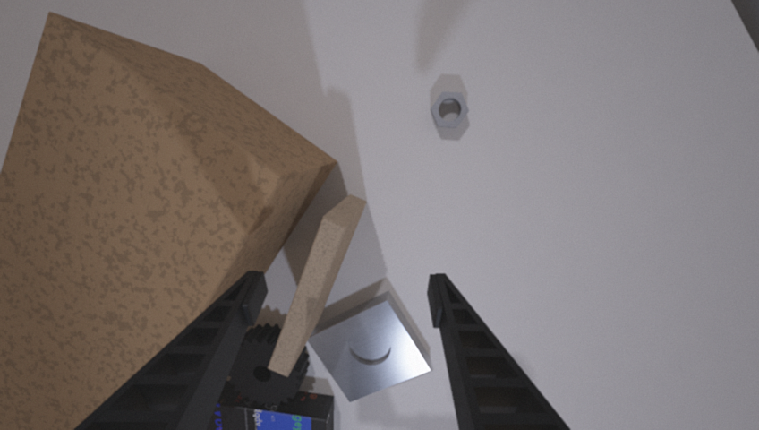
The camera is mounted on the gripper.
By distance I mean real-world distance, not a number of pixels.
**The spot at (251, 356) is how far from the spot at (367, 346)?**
0.086m

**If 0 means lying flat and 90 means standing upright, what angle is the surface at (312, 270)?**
0°

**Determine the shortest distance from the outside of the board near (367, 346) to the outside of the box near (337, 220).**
0.005m

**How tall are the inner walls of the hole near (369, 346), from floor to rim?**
0.003m

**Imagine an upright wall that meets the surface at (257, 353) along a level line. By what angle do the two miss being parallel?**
90°

